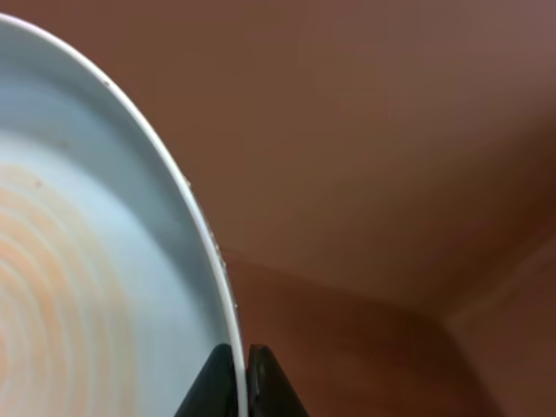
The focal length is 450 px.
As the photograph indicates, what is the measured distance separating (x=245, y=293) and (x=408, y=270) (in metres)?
0.328

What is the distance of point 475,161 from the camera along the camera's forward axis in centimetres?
67.7

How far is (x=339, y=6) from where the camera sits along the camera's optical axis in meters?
0.464

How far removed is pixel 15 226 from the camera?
126mm

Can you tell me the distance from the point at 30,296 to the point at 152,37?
36.2 cm

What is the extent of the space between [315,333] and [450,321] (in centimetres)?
38.6

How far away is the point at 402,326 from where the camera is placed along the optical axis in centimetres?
83.1

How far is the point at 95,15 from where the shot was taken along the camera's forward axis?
0.399 m

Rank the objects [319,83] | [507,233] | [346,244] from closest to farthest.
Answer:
[319,83], [346,244], [507,233]

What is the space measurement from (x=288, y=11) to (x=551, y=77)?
0.385 meters

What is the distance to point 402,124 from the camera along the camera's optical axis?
1.942 feet

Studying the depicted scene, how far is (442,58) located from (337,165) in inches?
7.04

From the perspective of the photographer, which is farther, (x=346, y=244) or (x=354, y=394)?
(x=346, y=244)

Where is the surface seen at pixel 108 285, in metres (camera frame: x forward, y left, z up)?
(0.121, 0.048, -0.022)

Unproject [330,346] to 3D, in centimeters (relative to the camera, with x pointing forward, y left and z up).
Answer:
(65.7, -7.5, -19.9)

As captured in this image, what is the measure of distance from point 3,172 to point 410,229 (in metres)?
0.678

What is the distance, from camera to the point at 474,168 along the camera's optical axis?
685mm

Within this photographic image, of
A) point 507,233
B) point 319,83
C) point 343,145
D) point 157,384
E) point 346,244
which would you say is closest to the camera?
point 157,384

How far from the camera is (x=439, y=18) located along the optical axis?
509 mm

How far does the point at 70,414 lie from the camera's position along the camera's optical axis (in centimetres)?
12.2

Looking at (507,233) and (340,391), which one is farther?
(507,233)

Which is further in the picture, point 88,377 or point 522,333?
point 522,333

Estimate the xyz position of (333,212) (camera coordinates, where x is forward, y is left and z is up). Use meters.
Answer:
(0.660, -0.080, -0.006)
